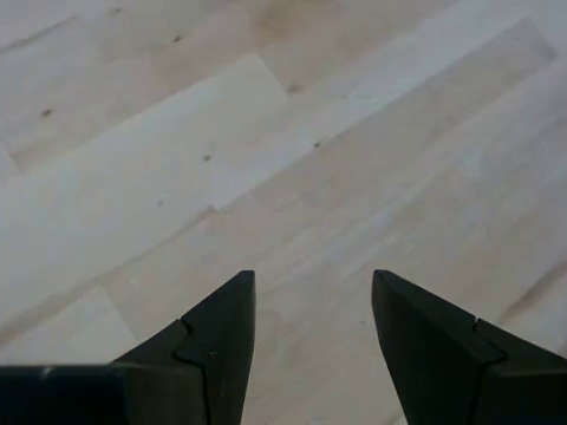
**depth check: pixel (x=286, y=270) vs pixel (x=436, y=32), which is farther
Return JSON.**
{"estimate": "pixel (x=436, y=32)"}

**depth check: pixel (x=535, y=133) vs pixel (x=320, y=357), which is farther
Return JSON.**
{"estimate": "pixel (x=535, y=133)"}

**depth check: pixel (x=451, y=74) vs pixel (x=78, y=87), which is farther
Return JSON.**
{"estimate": "pixel (x=451, y=74)"}

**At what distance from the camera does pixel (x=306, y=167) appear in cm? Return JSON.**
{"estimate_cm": 29.3}

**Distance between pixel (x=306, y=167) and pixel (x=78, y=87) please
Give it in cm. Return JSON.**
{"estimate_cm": 17.7}

